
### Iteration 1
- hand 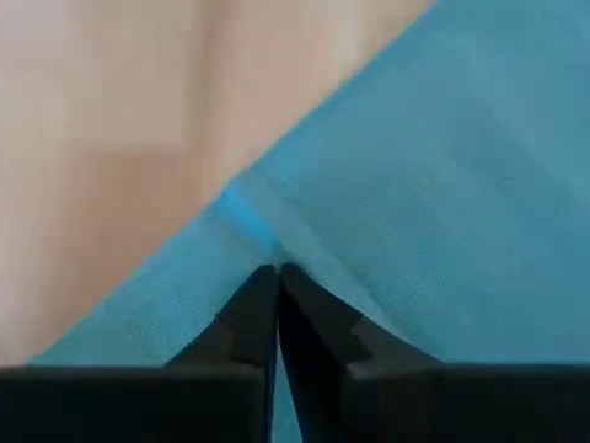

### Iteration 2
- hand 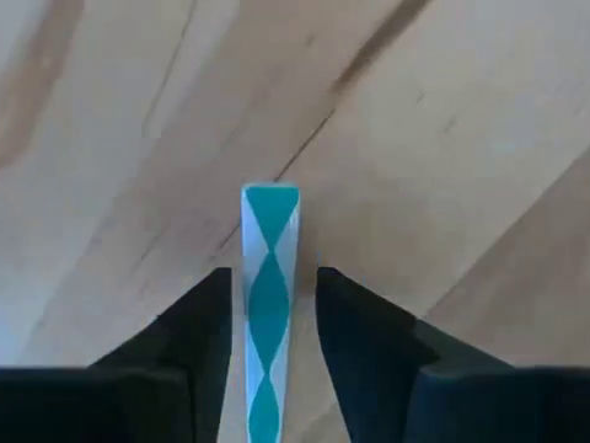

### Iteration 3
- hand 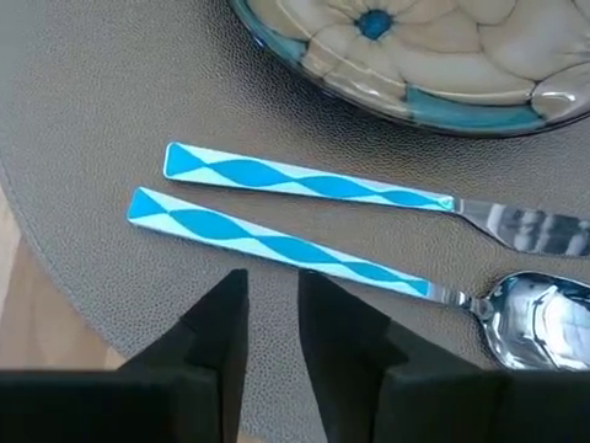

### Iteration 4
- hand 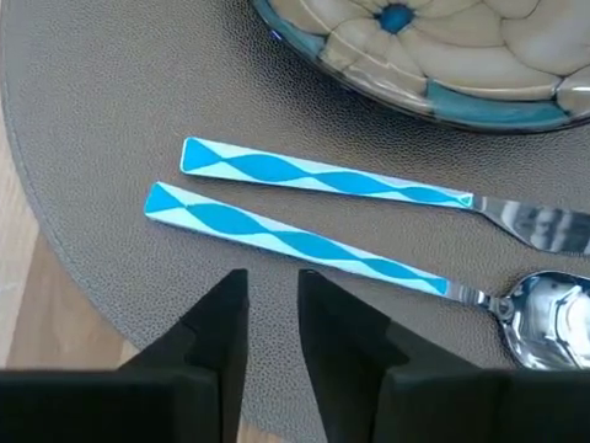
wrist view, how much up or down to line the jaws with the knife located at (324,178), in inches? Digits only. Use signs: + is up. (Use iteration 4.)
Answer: 0.5
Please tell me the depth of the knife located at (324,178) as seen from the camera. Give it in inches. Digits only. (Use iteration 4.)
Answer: 6.5
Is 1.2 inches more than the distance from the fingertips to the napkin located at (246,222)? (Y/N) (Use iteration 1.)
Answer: Y.
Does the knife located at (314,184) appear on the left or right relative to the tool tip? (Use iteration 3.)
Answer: right
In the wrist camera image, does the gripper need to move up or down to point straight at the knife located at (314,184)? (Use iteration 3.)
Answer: up
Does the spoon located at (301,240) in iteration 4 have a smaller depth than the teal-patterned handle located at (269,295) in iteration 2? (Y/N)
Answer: N.
